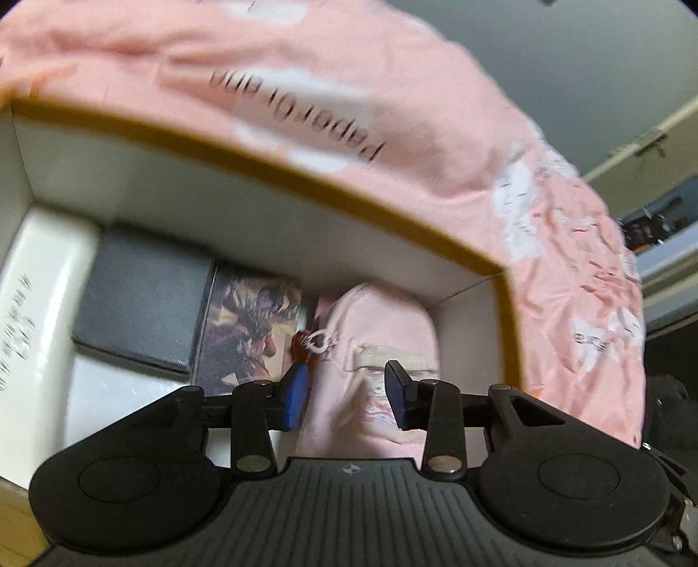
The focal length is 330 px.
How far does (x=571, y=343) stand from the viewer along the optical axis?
34.7 centimetres

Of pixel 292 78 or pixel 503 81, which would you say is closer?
pixel 292 78

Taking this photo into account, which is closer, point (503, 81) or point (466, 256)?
point (466, 256)

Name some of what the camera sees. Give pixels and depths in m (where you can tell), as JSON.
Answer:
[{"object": "dark grey wallet", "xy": [144, 301], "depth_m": 0.144}, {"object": "orange-rimmed cardboard box", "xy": [271, 174], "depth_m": 0.123}, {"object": "illustrated card", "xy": [251, 322], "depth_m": 0.180}, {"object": "white box", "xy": [35, 314]}, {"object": "small pink pouch", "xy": [380, 345], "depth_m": 0.173}]

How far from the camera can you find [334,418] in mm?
149

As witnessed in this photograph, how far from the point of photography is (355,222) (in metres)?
0.150

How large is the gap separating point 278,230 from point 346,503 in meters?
0.132

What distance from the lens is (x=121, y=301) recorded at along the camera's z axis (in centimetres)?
13.7

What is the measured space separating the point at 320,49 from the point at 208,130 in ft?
0.466

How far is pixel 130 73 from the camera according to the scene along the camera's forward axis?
185 mm

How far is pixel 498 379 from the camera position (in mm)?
172

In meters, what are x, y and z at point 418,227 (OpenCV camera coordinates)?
(0.032, -0.030, 0.151)

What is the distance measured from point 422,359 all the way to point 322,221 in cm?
9.8

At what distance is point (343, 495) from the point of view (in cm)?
5.2

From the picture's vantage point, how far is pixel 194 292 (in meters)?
0.160

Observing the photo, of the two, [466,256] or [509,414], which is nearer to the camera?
[509,414]

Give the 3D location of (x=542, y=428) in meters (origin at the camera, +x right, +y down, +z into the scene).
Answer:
(0.046, 0.033, 0.062)

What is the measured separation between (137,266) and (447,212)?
26.4 cm
